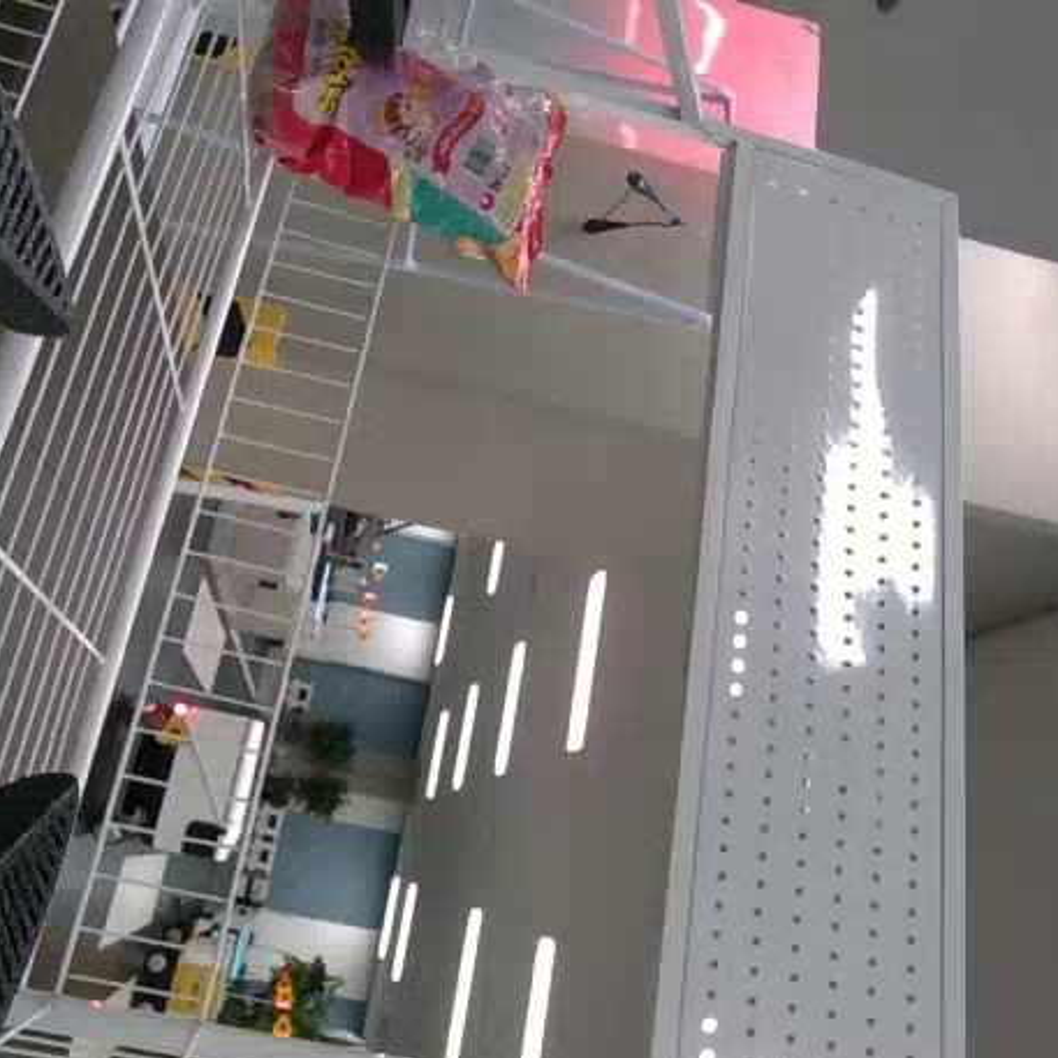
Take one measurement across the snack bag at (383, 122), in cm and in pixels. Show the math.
True size ~ 19.9 cm
Opposite edges: (256, 63), (541, 196)
Size in pixels = sqrt((541 - 256)**2 + (196 - 63)**2) = 315 px
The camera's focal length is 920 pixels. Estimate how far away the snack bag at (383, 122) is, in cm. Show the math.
Distance from the camera = focal length * true size / size in pixels = 920 * 19.9 / 315 = 58.1 cm
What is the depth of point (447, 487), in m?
2.21
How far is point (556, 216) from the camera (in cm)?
191.4
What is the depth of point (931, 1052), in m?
0.52
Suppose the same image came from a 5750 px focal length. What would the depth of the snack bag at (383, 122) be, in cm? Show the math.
Distance from the camera = focal length * true size / size in pixels = 5750 * 19.9 / 315 = 363.3 cm
